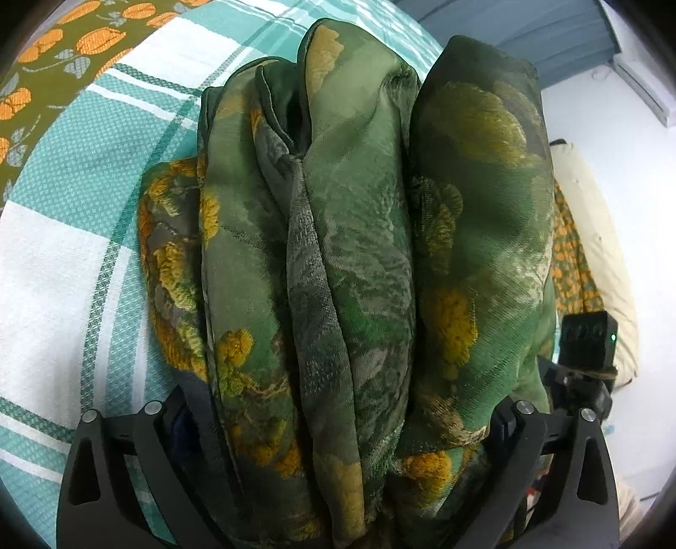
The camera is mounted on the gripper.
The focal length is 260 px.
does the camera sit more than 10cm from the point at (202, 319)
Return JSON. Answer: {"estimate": false}
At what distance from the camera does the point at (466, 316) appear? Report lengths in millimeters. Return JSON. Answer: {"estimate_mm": 53}
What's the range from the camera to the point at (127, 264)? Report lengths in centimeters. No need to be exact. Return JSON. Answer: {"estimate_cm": 7}
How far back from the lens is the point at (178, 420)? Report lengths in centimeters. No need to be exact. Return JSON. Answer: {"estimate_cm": 6}
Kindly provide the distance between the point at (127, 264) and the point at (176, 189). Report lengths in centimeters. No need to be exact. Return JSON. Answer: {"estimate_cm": 3}
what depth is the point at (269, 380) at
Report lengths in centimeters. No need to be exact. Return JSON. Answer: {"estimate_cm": 6}
